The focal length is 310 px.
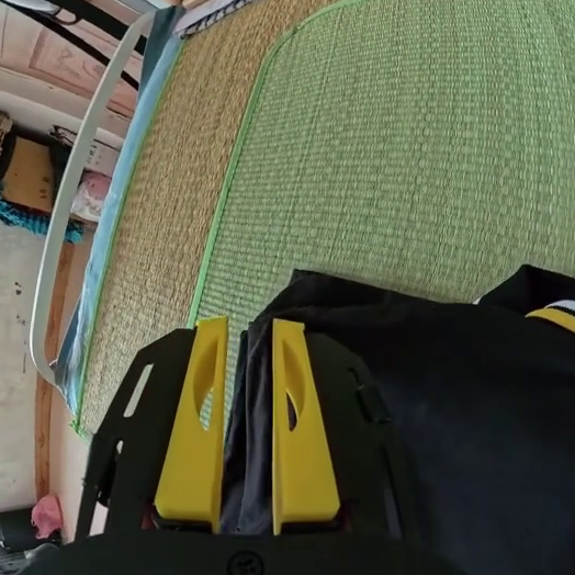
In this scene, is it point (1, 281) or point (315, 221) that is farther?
point (1, 281)

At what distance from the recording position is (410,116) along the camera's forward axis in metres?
0.273

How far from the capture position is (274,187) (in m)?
0.358

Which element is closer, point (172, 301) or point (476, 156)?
point (476, 156)

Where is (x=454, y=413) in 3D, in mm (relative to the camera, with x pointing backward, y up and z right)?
(-193, -84, 121)

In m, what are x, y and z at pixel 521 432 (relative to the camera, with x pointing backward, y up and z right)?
(-0.163, -0.090, 0.162)

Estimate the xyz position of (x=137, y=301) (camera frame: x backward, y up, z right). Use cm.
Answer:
(-49.0, -1.9, -25.5)

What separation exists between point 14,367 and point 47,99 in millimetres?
2391

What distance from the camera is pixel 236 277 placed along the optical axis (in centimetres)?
36.7

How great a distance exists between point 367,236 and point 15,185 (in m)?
2.290

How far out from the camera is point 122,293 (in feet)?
1.733

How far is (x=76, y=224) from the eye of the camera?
207.5cm

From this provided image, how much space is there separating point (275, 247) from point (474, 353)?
0.223 metres

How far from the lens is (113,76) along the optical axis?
1.918 ft

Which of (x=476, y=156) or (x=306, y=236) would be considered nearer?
(x=476, y=156)

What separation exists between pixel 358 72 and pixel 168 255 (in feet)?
1.194

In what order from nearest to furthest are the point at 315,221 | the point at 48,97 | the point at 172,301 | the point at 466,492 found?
the point at 466,492 → the point at 315,221 → the point at 172,301 → the point at 48,97

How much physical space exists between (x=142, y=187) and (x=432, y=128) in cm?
51.0

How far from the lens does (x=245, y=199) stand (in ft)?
1.248

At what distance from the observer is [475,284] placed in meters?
0.224

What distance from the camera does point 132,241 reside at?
1.761 ft

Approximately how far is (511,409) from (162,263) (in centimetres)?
47.3

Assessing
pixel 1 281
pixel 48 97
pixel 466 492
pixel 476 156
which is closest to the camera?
pixel 466 492
